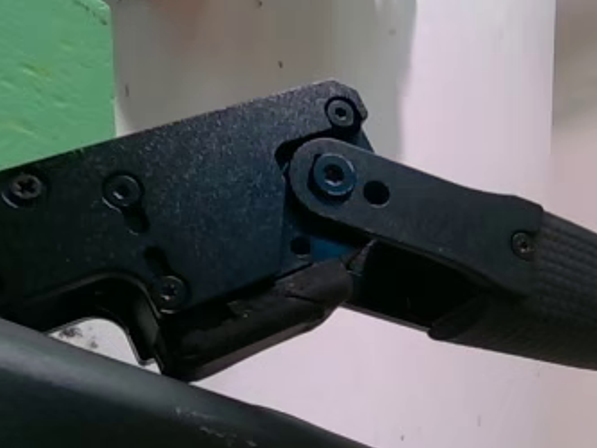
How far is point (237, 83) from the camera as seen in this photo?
271mm

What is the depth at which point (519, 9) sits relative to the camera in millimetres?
677

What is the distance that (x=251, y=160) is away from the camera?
0.091 meters

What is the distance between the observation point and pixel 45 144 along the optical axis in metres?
0.135

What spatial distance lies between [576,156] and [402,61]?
18.13 inches

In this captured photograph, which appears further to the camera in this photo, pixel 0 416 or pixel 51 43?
pixel 51 43

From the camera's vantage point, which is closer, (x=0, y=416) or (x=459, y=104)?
(x=0, y=416)

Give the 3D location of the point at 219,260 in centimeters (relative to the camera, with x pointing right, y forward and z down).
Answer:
(-0.9, 8.6, 0.5)

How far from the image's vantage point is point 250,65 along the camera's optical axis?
0.280 m

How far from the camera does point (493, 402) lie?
0.482 m

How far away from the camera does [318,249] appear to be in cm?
9.1

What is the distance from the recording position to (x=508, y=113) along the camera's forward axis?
0.608 metres

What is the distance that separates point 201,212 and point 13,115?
0.059m

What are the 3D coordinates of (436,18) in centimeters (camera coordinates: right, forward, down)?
(9.1, 47.0, -13.4)

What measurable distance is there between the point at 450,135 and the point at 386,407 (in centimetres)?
21.0

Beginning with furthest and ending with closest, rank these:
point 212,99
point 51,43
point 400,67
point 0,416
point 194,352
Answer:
point 400,67 > point 212,99 > point 51,43 > point 194,352 > point 0,416

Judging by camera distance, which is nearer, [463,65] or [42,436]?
[42,436]

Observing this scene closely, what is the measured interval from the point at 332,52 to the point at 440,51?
157 millimetres

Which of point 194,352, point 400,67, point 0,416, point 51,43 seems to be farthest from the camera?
point 400,67

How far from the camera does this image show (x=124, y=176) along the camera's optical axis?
0.278ft

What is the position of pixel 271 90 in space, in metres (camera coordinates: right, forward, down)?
(-0.010, 0.291, -0.053)

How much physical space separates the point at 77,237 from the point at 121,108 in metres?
0.146

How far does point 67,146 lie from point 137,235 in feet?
0.204
